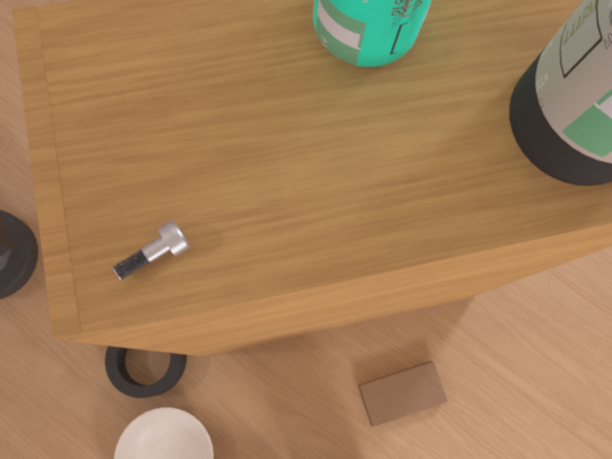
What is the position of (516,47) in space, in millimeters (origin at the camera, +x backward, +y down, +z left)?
(-375, -116, -134)

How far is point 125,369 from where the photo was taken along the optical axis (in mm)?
874

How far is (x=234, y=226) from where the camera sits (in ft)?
1.121

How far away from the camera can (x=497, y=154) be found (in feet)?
1.174

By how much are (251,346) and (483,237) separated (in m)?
0.603

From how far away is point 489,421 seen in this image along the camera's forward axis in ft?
2.895

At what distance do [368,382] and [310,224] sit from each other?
58.5 cm

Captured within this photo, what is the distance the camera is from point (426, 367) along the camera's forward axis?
34.41 inches

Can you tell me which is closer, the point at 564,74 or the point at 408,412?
the point at 564,74

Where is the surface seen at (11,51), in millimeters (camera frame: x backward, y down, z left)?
(-989, -299, 496)

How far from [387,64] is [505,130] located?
0.274 feet

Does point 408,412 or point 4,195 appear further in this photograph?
point 4,195

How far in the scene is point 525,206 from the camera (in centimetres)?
35.1

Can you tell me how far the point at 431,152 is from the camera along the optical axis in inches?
14.03

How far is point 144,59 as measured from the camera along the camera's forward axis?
1.192ft

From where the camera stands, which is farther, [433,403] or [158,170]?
[433,403]

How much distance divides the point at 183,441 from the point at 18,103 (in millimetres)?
605
